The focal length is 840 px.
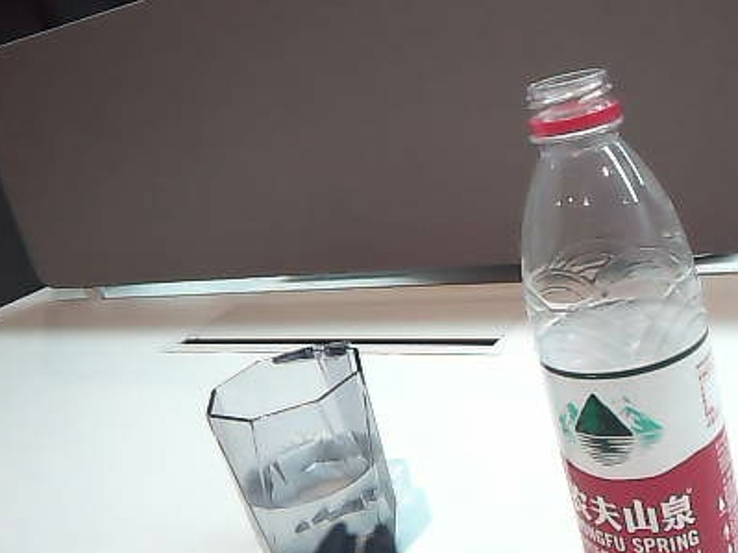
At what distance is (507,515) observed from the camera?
0.447 meters

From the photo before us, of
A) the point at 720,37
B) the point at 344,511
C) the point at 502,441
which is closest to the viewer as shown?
the point at 344,511

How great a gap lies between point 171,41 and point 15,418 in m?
0.399

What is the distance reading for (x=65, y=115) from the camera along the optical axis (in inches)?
40.71

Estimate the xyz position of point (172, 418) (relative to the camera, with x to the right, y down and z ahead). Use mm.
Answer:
(-156, 114, 700)

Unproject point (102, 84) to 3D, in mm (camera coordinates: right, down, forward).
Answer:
(-300, -219, 977)

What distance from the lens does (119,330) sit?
100.6 centimetres

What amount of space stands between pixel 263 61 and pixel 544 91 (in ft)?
1.956

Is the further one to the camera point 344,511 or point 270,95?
point 270,95

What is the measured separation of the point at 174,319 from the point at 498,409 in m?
0.529

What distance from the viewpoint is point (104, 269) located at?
3.701 ft

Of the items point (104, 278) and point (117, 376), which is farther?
point (104, 278)

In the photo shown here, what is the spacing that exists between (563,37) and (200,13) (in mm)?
386

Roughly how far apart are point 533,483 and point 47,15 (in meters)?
3.450

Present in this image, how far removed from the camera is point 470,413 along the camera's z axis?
567 mm

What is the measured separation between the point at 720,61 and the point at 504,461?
336 mm

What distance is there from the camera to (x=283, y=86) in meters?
0.833

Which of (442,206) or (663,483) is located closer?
(663,483)

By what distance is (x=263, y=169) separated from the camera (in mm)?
898

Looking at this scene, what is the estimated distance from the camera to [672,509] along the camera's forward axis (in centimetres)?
29.3

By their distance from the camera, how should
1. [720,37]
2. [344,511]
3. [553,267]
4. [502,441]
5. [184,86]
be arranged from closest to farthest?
[553,267]
[344,511]
[502,441]
[720,37]
[184,86]

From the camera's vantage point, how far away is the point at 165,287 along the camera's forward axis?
3.607ft

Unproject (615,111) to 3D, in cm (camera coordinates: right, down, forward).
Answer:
(8.4, -5.6, 27.9)
